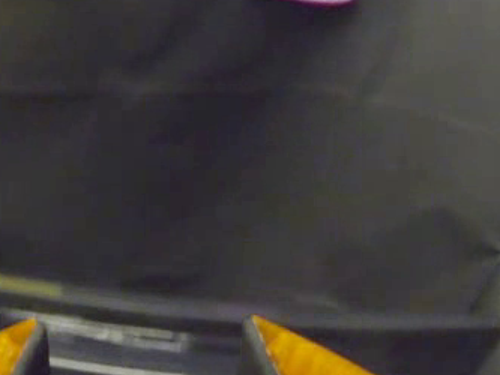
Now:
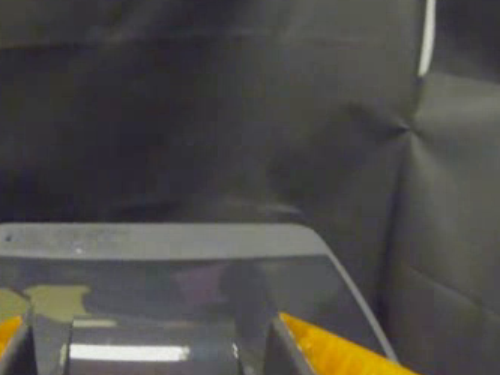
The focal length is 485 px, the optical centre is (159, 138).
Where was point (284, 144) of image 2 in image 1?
[347, 249]
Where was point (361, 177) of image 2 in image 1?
[429, 290]
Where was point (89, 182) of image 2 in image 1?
[89, 269]
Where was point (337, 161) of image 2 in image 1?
[406, 271]
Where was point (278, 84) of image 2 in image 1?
[358, 178]
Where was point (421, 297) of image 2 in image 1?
out of view
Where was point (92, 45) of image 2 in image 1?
[104, 105]
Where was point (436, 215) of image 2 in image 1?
out of view
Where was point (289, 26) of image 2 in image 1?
[389, 101]
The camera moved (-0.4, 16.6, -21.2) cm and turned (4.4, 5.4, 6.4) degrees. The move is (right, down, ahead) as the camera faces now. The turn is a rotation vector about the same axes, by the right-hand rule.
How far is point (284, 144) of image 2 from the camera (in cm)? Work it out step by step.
In image 1: (347, 249)
Lens distortion: too large to triangulate
Depth ≈ 77.4 cm
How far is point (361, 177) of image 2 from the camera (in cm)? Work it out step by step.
In image 1: (429, 290)
Lens distortion: too large to triangulate
Depth ≈ 78.9 cm
